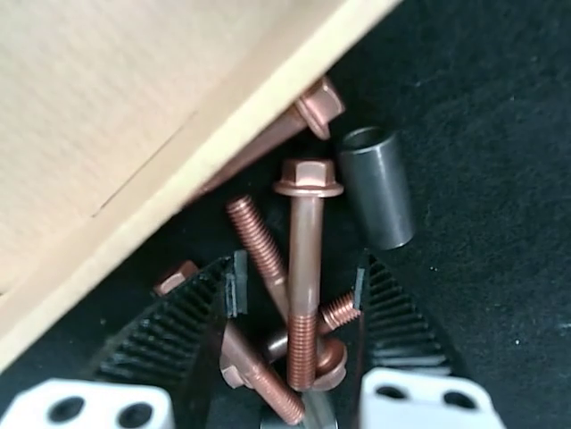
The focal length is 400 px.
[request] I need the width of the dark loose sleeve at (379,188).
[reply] 0.7 inches.
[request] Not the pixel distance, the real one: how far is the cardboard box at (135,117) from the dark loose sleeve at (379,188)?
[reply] 2.9 inches.
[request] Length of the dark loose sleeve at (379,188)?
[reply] 1.5 inches.
